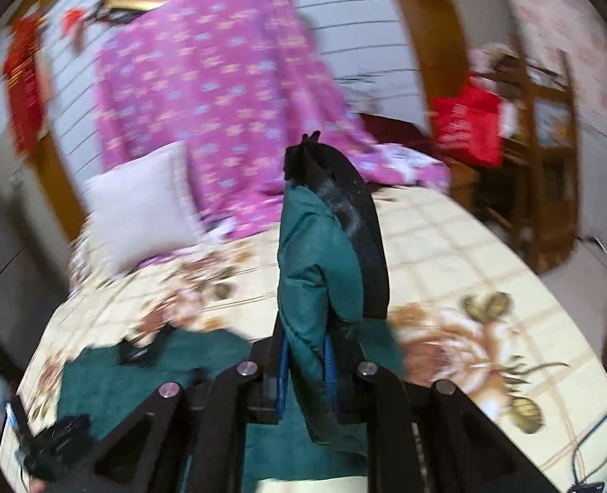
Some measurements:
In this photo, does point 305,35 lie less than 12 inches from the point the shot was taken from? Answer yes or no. no
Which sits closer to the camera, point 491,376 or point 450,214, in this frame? point 491,376
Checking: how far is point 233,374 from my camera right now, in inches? 2.8
